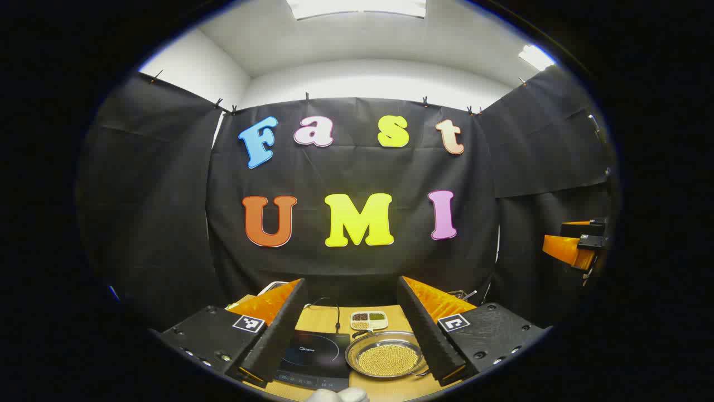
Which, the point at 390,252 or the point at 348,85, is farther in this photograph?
the point at 348,85

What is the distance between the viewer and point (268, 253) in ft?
2.629

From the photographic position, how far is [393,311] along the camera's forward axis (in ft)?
2.187

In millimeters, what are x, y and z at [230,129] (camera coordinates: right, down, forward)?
(-839, -563, 877)

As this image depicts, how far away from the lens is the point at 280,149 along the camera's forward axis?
2.903 ft

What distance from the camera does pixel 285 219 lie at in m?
0.837

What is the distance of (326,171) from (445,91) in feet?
4.078

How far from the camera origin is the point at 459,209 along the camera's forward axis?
876mm

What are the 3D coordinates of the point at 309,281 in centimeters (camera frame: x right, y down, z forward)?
(-22.8, 44.1, 79.4)

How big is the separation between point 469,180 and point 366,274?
0.828m

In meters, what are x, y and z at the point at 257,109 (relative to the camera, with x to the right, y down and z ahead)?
(-0.655, -0.714, 0.911)

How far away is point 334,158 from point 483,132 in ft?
3.413

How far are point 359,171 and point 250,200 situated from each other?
0.603 m

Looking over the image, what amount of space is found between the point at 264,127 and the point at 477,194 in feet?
4.435

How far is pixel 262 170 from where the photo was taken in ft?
2.833

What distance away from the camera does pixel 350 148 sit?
35.88 inches

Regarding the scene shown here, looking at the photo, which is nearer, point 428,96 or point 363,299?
point 363,299

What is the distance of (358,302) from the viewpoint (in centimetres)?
79.5

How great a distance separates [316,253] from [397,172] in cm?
62.8

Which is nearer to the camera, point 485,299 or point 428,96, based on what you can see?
point 485,299

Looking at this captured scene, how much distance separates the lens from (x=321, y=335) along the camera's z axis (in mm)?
489
